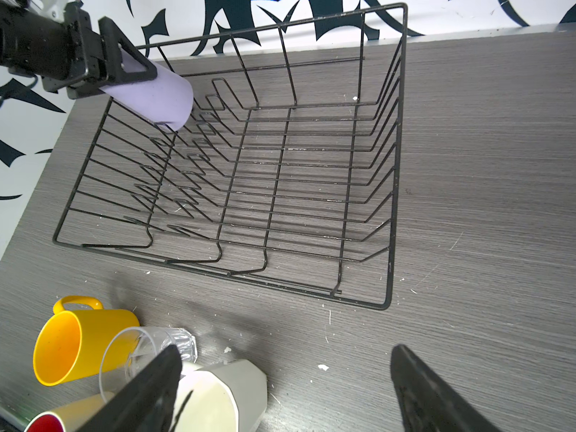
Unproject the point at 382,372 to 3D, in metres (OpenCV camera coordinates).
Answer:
(0.113, 0.174, 0.285)

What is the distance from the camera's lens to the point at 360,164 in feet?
1.21

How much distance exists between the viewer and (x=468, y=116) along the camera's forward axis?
0.35 meters

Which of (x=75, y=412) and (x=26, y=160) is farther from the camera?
(x=26, y=160)

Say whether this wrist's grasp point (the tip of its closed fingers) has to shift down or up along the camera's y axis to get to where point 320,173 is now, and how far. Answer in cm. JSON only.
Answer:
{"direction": "up", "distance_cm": 11.3}

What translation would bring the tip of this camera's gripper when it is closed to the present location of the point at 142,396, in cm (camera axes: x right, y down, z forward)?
(-3.9, -0.8, -3.2)

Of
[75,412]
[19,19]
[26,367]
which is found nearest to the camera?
[19,19]

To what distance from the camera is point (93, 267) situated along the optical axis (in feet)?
1.47

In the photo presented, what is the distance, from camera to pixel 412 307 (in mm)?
297

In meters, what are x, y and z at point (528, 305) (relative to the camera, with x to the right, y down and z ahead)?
(0.268, 0.093, 0.266)

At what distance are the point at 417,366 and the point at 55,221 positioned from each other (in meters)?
0.68

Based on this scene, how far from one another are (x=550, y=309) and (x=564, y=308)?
0.49 inches

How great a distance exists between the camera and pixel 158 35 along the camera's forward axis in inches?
21.50

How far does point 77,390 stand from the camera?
387 millimetres

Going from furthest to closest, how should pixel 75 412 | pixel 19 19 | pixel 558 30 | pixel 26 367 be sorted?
pixel 26 367 → pixel 558 30 → pixel 75 412 → pixel 19 19

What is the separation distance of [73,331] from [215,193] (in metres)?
0.27

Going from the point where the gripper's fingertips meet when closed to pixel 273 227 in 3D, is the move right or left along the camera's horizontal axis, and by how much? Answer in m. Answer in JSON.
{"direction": "left", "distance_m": 0.023}

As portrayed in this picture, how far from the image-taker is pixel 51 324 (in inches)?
12.52

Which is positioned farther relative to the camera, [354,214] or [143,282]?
[143,282]

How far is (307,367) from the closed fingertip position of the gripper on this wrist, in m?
0.25

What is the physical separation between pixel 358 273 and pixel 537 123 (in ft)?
0.99

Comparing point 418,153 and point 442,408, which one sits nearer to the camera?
point 442,408

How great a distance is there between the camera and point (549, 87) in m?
0.33

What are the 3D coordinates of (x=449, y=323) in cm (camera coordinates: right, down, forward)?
(19.1, 11.8, 28.2)

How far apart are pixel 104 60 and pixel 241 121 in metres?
0.21

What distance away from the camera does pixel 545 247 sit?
0.913 feet

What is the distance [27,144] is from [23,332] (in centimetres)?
40.2
